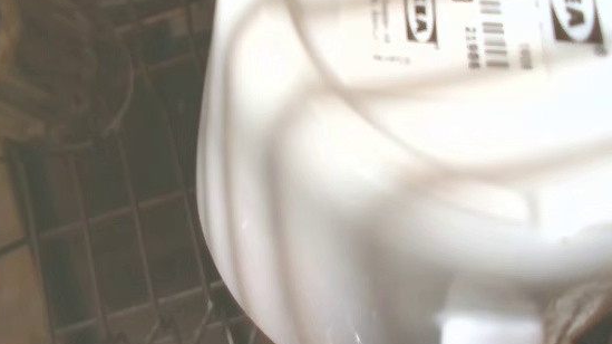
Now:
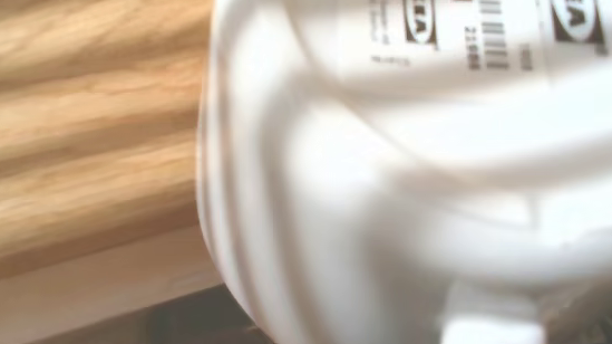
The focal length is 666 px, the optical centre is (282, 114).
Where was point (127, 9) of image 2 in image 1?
out of view
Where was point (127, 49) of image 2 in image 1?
out of view
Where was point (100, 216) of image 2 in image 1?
out of view
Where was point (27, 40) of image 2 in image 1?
out of view
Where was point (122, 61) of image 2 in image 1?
out of view
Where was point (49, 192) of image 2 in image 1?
out of view
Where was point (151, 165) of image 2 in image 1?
out of view
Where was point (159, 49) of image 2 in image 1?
out of view
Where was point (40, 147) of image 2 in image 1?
out of view
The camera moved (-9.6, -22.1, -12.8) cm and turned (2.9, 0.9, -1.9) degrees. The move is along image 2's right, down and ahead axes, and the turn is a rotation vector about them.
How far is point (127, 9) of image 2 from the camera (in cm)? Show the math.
In image 1: out of view, so can't triangulate
Estimated depth ≈ 17.9 cm
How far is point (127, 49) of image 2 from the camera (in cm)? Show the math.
In image 1: out of view, so can't triangulate
Estimated depth ≈ 17.9 cm
